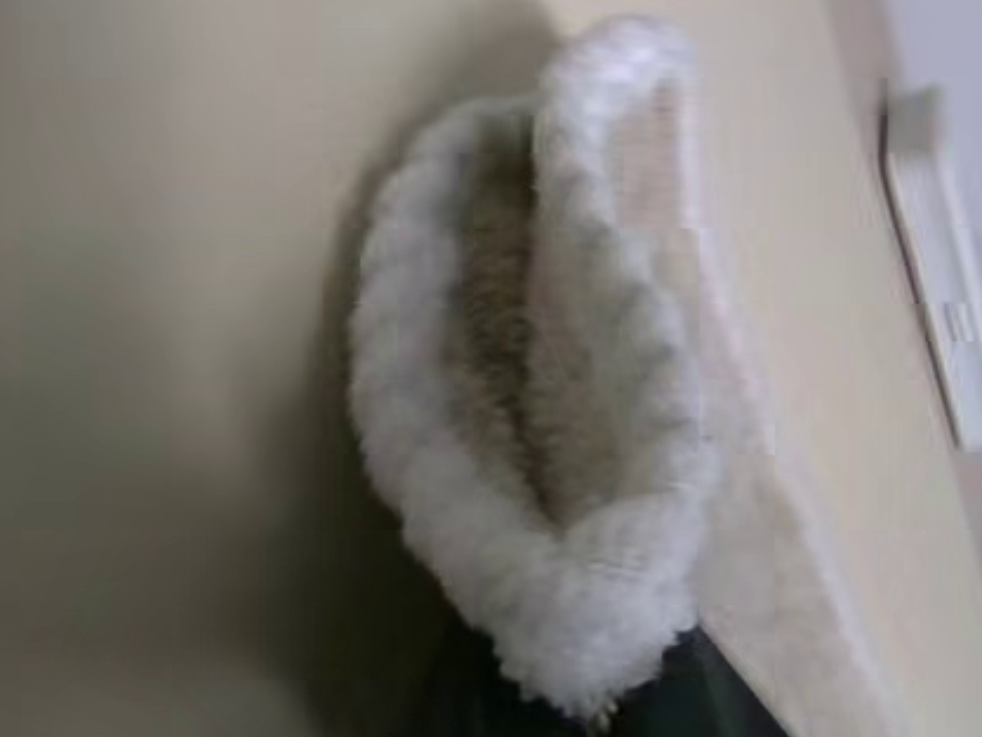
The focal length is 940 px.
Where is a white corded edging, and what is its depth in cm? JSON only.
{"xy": [580, 599], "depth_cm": 6.5}
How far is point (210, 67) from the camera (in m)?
0.08
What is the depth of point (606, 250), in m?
0.09
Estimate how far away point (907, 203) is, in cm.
42.0
